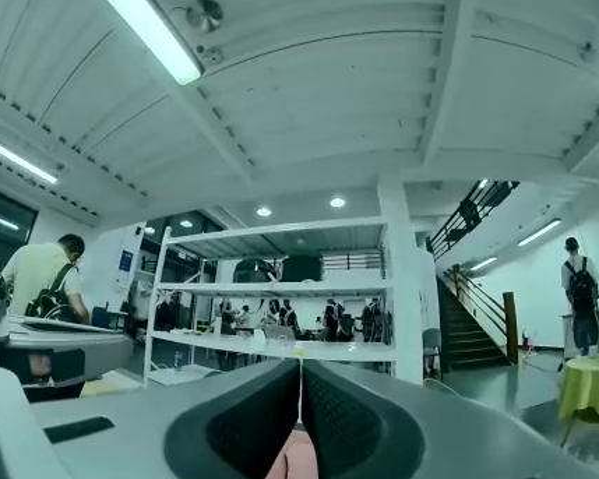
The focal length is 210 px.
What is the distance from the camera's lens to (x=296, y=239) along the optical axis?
163.2cm

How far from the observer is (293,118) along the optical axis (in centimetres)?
174.5

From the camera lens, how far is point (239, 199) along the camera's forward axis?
2.492 meters

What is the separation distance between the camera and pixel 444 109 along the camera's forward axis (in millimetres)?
1304

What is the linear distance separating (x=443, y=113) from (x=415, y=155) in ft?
2.011

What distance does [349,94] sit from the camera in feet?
4.906

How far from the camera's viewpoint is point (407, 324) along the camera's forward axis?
1.275 m

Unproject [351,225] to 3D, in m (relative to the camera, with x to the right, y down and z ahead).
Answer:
(0.338, -0.095, 1.363)

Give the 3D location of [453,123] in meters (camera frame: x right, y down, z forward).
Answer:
(1.376, -1.090, 1.554)

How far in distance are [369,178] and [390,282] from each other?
4.171 feet

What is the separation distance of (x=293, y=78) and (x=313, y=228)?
44.76 inches

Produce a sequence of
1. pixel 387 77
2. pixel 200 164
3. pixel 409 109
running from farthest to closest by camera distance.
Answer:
pixel 200 164
pixel 409 109
pixel 387 77

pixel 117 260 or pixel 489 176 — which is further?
pixel 117 260

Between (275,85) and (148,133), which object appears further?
(148,133)

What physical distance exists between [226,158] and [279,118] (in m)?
0.640

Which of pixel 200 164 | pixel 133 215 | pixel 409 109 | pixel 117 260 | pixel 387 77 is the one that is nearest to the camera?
pixel 387 77

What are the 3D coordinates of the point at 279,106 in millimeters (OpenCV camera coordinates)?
(-167, -1117, 1643)

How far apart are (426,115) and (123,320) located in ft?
19.532

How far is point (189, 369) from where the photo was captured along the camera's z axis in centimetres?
157.9

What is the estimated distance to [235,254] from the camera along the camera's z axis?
2.084m

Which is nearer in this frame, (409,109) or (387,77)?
(387,77)

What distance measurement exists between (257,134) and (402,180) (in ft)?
4.860

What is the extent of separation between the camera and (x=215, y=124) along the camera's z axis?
1.695 m
